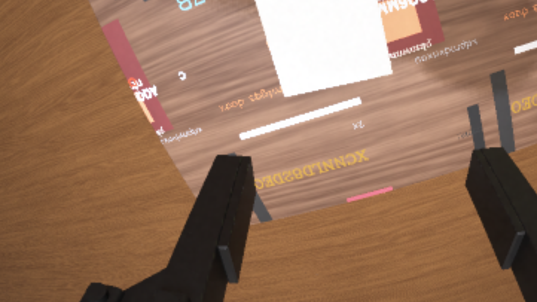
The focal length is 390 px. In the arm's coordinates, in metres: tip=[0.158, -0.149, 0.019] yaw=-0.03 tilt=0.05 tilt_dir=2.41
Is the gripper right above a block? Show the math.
Block: at (323, 26)
Spot straight below the gripper: (351, 45)
Error right in the image ≈ -0.015 m
Error up in the image ≈ 0.012 m
Image right, in the arm's axes = (cos(yaw), sin(yaw)) = (cos(-0.03), sin(-0.03)) = (1.000, -0.030)
Image up, in the arm's axes = (-sin(yaw), cos(yaw)) = (0.030, 1.000)
Move = error right * image right + error up * image up = -0.015 * (1.000, -0.030) + 0.012 * (0.030, 1.000) = (-0.015, 0.012) m
New position = tip + move = (0.158, -0.149) + (-0.015, 0.012) = (0.143, -0.137) m
Length of the move = sqrt((-0.015)^2 + 0.012^2) = 0.019 m
Lined up (within 0.02 m)? 0.019 < 0.02, so yes
